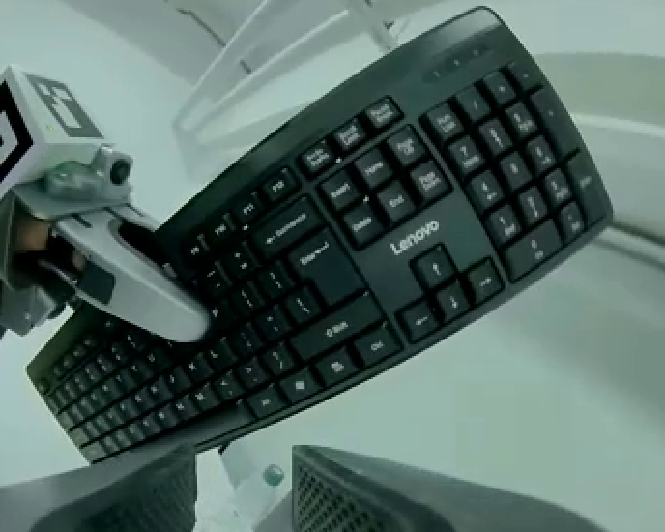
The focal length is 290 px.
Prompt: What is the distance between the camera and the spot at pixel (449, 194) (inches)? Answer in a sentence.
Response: The spot at pixel (449, 194) sits about 5.9 in away.

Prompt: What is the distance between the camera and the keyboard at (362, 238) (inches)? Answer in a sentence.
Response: The keyboard at (362, 238) sits about 6.0 in away.

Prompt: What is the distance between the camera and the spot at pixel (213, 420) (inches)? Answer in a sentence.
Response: The spot at pixel (213, 420) sits about 6.4 in away.

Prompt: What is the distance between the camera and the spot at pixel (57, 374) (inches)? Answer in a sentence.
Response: The spot at pixel (57, 374) sits about 6.1 in away.

